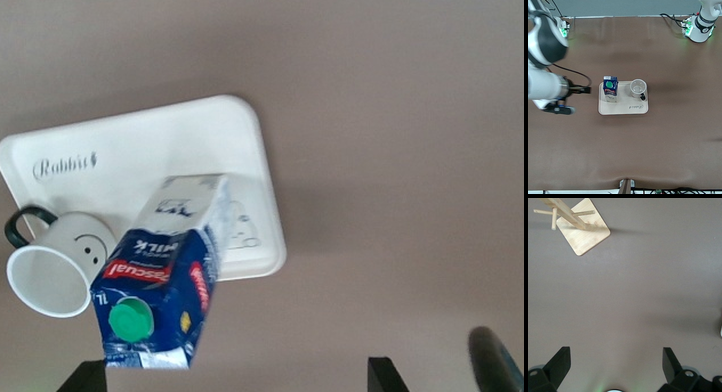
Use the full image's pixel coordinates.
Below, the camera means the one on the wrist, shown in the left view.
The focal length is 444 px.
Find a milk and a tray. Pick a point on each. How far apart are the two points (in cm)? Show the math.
Milk: at (167, 282), depth ≈ 32.2 cm
Tray: at (184, 140), depth ≈ 47.6 cm
Difference across the image ≈ 12.6 cm
Depth difference = 47.6 − 32.2 = 15.4 cm
Straight-line distance = √(difference across the image² + depth difference²) = √(12.6² + 15.4²) = 19.9 cm
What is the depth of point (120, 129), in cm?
47.8
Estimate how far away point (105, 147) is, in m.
0.490
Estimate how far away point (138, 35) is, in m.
0.435
